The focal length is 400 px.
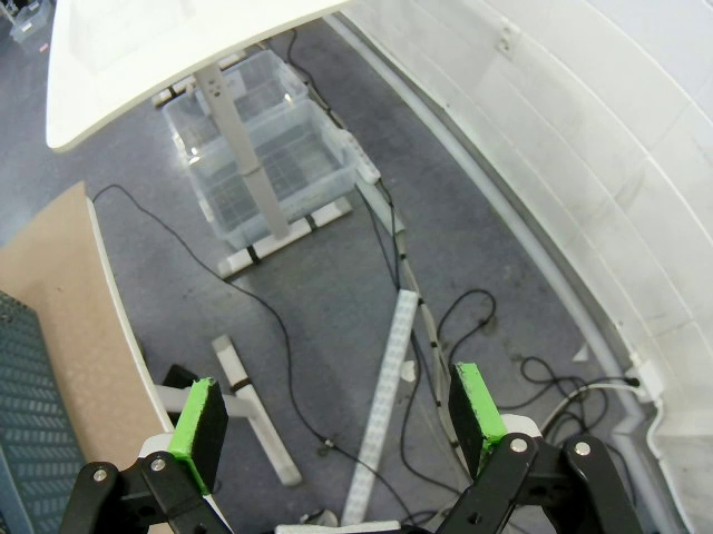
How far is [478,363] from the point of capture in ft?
3.929

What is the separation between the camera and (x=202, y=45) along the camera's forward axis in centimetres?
53.3

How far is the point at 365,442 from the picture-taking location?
1135 millimetres

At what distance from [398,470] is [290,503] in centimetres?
34.4

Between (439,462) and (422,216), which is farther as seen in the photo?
(422,216)

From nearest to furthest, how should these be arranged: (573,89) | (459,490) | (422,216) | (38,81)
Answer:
1. (573,89)
2. (459,490)
3. (422,216)
4. (38,81)

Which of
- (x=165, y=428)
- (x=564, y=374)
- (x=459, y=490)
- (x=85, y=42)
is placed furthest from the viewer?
(x=564, y=374)

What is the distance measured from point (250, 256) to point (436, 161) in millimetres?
752

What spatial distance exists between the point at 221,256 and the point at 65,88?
87.6cm

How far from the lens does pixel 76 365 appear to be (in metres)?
0.370

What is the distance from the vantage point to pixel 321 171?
1.459 metres

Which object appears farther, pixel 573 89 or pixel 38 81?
pixel 38 81

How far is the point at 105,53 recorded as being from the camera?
0.560 meters

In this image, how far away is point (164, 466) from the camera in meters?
0.084

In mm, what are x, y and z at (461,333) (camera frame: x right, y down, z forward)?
(332, 176, 1232)

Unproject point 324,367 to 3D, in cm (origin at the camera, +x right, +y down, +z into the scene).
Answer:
(-9.4, 28.0, 122.7)

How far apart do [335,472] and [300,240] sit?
30.03 inches

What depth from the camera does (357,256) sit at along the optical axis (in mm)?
1339

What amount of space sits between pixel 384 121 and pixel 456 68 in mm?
382

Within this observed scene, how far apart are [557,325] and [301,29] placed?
178.3cm

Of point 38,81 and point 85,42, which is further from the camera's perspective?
point 38,81

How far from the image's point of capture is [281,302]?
1.306 m

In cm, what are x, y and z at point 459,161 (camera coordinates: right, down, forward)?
(38.6, -42.6, 143.1)
